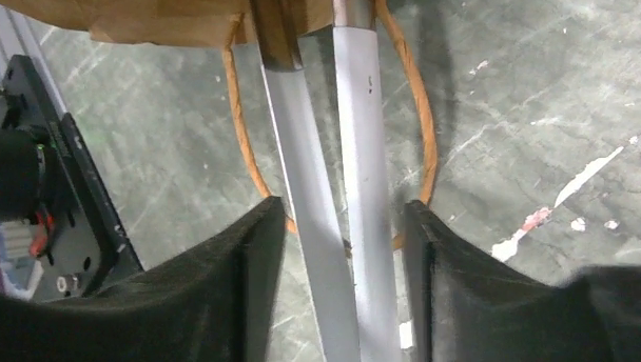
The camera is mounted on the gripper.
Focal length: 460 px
> Of the point at <244, 78> and the point at <626, 236>, which lies nearer to the camera?
The point at <626, 236>
> Depth of the point at <4, 102> from the viewer? Use centimetres. A rough figure will do.
36 cm
> how far apart the point at <626, 236> and the point at <180, 230>
Use centimetres. A rough figure will do.
21 cm
> In this image, which is closer: the point at <408, 189> or the point at <14, 68>?
The point at <408, 189>
> Give an estimate of the distance between the point at <244, 78> and the point at <14, 68>. Use centimetres. A rough figure will do.
25 cm
> How far is the point at <568, 216> located from the point at <4, 102>? Use centimetres. A rough figure will do.
39 cm
